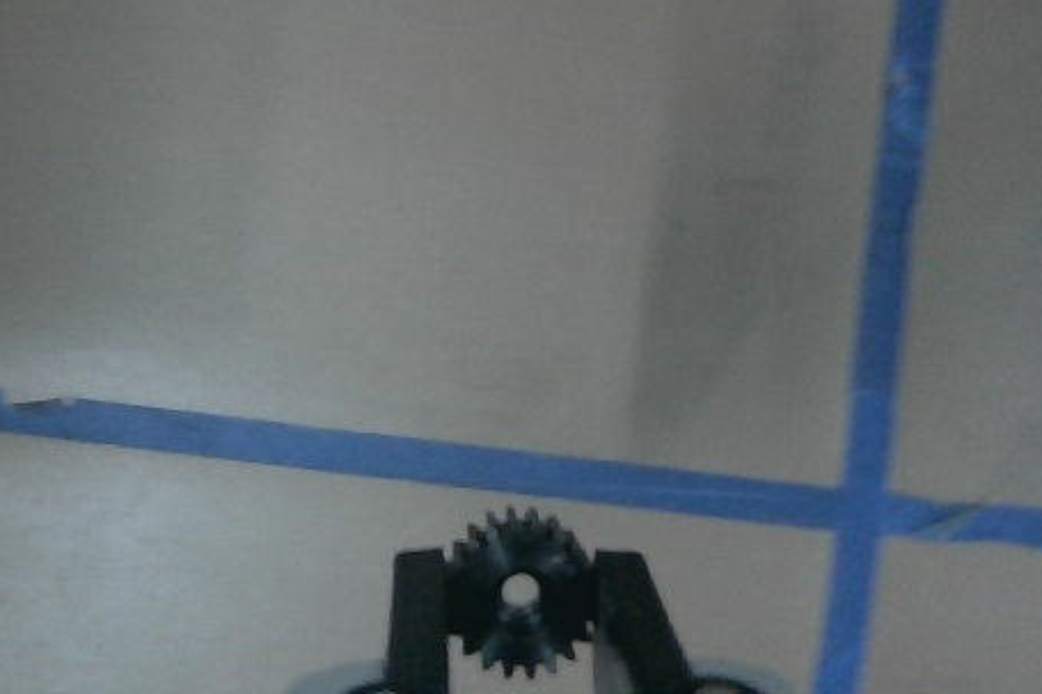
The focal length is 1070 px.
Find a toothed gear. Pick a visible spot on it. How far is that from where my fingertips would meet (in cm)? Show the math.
Where the fingertips would meet: pixel (518, 619), depth: about 16.0 cm
Toothed gear: pixel (523, 635), depth: about 14.7 cm
Ahead = object depth - fingertip depth = 14.7 - 16.0 = -1.3 cm
Right of the fingertips: about 0.0 cm
Down from the fingertips: about -0.2 cm
Straight-line distance = sqrt(ahead^2 + right^2 + down^2) = sqrt((-1.3)^2 + 0.0^2 + (-0.2)^2) = 1.3 cm
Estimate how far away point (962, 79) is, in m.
0.224
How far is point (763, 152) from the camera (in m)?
0.227
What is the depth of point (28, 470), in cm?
24.2
